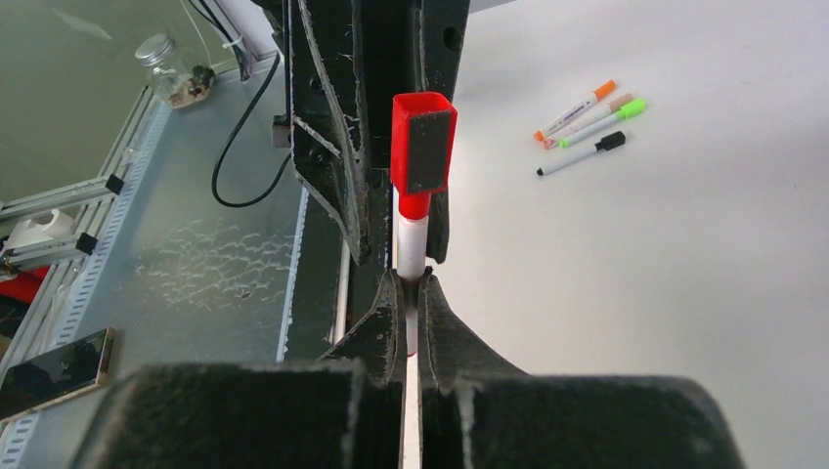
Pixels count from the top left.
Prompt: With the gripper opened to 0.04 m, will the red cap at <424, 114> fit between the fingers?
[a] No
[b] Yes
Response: b

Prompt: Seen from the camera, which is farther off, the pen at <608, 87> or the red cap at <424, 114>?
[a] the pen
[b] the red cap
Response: a

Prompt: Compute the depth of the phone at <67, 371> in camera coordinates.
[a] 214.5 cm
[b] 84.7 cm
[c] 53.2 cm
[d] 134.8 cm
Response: c

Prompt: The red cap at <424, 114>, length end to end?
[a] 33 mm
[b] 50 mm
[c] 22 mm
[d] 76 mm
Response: a

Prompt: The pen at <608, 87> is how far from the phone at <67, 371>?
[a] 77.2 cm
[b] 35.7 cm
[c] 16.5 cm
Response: a

